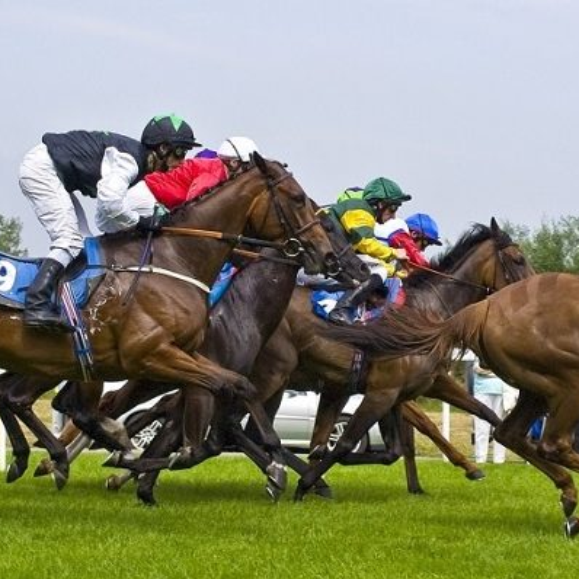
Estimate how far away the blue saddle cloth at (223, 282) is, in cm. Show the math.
Edges: (233, 264), (210, 305)
Actual size ≈ 32.5 cm
Size in the image = √((233 - 210)² + (305 - 264)²) = 47 px
Focal length ≈ 1600 px
Depth = focal length · actual size / size in the image = 1600 · 32.5 / 47 = 1106.4 cm
